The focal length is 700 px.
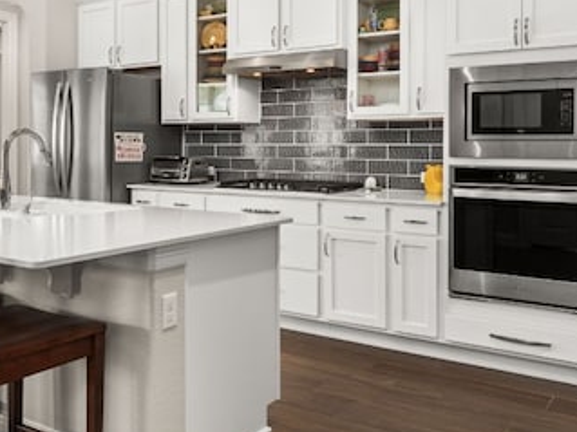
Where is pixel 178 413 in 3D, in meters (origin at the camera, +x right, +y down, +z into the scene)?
(-0.38, 0.68, 2.49)

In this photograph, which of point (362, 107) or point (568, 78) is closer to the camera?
point (568, 78)

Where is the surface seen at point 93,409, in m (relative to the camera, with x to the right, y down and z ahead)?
(-0.63, 0.62, 2.31)

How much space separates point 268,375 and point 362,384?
30.6 inches

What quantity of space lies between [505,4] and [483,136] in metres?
0.70

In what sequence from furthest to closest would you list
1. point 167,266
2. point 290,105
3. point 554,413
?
point 290,105
point 554,413
point 167,266

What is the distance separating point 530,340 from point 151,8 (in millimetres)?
3676

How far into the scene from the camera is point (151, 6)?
5386 millimetres

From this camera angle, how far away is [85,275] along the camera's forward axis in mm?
2462

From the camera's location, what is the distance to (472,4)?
3.70m

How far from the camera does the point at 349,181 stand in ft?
16.1

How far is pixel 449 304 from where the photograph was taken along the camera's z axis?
12.8 ft

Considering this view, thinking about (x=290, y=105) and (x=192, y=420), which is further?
(x=290, y=105)

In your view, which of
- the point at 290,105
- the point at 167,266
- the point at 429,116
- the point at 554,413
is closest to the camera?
the point at 167,266

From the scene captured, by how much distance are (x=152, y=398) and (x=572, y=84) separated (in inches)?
97.5

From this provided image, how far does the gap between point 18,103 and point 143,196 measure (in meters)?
1.86

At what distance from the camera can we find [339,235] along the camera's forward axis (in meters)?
4.21

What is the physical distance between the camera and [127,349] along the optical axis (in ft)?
7.87

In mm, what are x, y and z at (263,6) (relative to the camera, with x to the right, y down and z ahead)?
(-174, -1435, 4666)

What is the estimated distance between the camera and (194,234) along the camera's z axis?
2.39 m

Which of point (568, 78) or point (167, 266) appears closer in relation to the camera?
point (167, 266)

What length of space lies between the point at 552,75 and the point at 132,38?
3.39 m

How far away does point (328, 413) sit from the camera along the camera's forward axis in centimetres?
321
